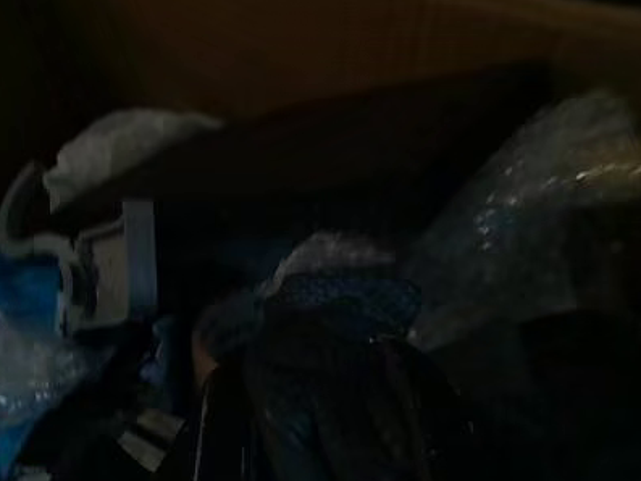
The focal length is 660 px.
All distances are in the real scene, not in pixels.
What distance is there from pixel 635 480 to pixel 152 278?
173 millimetres

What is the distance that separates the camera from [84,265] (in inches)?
12.07

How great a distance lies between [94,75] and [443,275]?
313mm

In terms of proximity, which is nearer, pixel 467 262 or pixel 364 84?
pixel 467 262

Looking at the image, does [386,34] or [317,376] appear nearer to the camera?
[317,376]

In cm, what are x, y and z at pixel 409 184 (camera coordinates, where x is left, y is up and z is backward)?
(-2.8, 1.7, -21.3)

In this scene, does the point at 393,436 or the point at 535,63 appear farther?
the point at 535,63

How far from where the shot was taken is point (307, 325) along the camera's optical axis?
9.1 centimetres

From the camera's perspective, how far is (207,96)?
1.356 ft

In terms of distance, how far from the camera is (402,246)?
211mm

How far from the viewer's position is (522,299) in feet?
0.846

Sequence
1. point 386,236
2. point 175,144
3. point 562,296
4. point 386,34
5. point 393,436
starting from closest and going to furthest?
1. point 393,436
2. point 386,236
3. point 562,296
4. point 386,34
5. point 175,144

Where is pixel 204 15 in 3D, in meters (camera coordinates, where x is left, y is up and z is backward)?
(0.063, 0.122, -0.364)

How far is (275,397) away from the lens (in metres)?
0.079

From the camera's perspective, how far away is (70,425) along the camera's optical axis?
25.4 cm

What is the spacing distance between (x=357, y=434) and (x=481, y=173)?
175 millimetres

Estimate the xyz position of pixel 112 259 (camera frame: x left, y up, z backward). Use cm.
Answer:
(9.1, -0.8, -28.7)

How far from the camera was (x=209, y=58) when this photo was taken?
387 millimetres

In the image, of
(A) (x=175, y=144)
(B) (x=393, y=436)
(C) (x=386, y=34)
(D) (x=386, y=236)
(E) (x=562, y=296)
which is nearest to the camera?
(B) (x=393, y=436)

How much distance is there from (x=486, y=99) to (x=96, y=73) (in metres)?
0.284

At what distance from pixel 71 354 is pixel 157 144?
16.3cm

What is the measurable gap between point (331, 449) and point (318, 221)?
0.493 feet

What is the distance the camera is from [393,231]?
0.692ft
